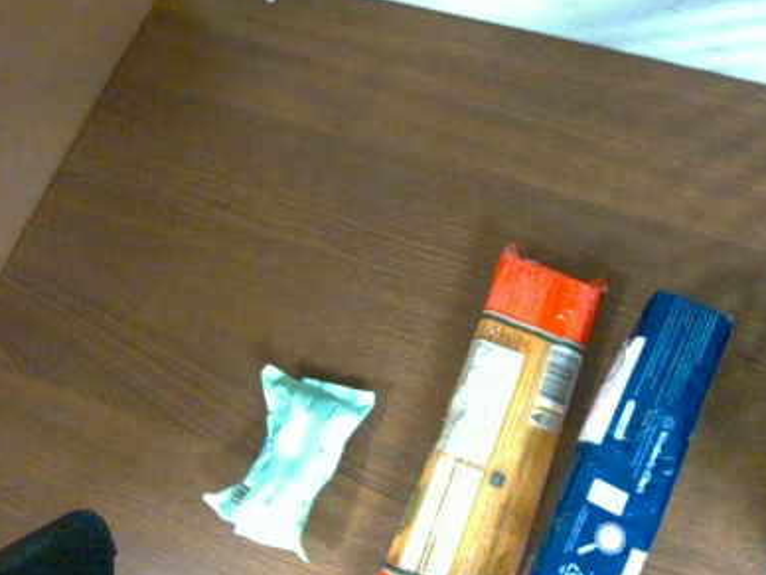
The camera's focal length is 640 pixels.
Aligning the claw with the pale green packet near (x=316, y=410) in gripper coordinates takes 107 millimetres to the left and 183 millimetres down.
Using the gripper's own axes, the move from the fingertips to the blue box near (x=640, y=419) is 104 millimetres to the right, 155 millimetres down and 254 millimetres forward.
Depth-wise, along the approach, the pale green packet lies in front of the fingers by 305 millimetres.
